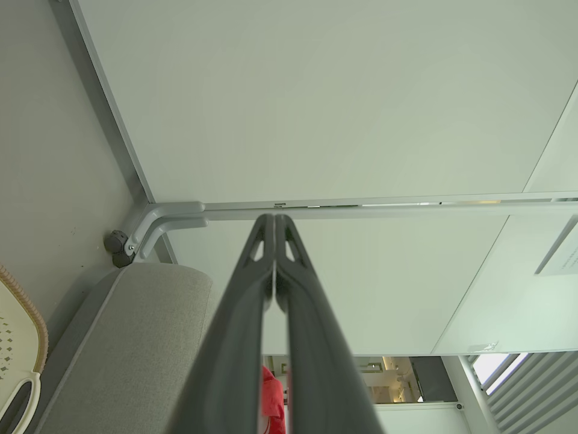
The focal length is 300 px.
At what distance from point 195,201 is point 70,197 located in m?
0.341

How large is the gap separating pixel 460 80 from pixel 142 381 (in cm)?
90.9

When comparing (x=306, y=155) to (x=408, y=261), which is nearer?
(x=306, y=155)

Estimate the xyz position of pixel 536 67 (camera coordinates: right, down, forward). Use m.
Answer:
(0.563, -0.339, 0.678)

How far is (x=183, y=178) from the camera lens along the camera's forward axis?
850 millimetres

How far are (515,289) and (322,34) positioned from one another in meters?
1.254

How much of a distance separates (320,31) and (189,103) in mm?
347

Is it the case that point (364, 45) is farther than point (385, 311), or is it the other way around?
point (385, 311)

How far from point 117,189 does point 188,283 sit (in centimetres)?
39.0

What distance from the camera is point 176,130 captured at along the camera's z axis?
75.5 centimetres

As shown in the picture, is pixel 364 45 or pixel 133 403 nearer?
pixel 133 403

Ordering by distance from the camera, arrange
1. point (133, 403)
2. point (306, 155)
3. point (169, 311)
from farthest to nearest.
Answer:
point (306, 155) → point (169, 311) → point (133, 403)

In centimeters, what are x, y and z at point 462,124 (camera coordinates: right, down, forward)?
(43.7, -23.5, 76.6)

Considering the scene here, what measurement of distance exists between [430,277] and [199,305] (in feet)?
2.942

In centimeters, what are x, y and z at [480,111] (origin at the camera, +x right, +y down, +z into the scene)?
(47.1, -26.1, 74.4)

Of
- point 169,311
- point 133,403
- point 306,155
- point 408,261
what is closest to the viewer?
point 133,403

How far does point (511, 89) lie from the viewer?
2.327ft

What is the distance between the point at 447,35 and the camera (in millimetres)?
631

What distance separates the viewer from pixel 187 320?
2.000 ft

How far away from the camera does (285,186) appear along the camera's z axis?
2.889ft

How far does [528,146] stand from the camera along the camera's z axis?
0.810 metres

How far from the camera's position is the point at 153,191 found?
87.8 cm

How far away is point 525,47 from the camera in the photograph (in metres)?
0.649
